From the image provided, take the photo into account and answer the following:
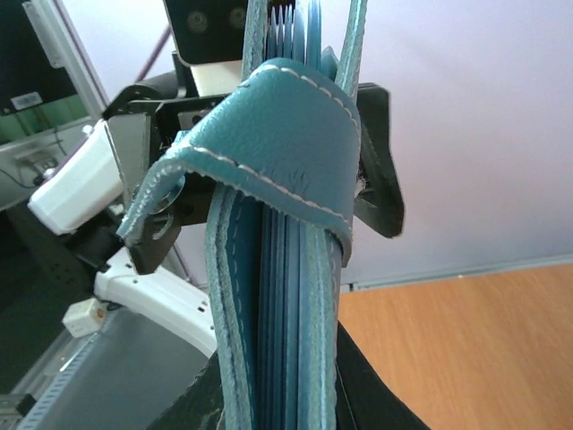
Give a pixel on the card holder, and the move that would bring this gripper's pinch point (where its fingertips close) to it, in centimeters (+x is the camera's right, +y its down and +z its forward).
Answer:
(277, 270), offset (-0.2, -2.3, -2.9)

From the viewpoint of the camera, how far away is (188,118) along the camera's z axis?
0.608ft

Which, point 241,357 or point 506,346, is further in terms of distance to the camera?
point 506,346

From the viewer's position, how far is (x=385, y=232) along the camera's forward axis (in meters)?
0.14

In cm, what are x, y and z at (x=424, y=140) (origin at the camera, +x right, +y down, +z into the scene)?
(24.1, -12.3, 59.9)

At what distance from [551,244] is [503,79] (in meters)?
0.34

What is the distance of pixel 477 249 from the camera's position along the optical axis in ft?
2.26

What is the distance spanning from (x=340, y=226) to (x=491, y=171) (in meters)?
0.65

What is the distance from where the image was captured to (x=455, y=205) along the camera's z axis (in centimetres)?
65.1

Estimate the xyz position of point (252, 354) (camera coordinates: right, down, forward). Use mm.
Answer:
(-6, 26, 63)

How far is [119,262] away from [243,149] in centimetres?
41.6

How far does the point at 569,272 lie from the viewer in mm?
580

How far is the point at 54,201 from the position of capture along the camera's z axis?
36.7 cm

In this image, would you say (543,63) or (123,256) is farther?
(543,63)

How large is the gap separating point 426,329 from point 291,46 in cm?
57.2

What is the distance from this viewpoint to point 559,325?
50.4cm

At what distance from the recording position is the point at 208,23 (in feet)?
0.51

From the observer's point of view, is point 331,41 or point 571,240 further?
point 571,240
